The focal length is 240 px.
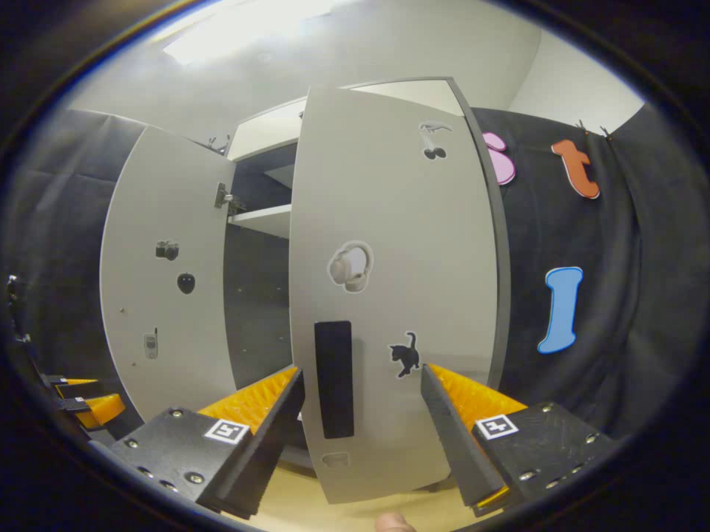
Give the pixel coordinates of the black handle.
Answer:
(334, 380)

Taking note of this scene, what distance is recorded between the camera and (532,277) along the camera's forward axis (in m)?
0.561

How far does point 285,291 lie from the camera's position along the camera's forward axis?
66.8 centimetres

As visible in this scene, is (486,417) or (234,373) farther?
(234,373)

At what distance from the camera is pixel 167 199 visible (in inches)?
11.68

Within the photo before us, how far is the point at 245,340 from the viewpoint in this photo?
493 millimetres

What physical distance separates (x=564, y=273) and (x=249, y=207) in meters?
0.916

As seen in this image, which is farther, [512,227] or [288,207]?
[512,227]

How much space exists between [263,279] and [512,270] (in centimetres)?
69.8

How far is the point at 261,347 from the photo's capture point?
546mm

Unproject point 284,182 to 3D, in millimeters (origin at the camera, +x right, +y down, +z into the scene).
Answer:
(-209, -281, 638)

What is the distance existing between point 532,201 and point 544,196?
5.9 centimetres

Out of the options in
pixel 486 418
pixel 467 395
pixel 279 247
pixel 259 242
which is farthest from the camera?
pixel 279 247

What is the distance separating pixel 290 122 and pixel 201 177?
230mm

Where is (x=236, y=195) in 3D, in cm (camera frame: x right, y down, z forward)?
(-27.2, -18.4, 47.4)

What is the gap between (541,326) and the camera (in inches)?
21.36

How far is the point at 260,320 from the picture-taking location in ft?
1.820

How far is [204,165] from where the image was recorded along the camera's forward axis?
1.207ft
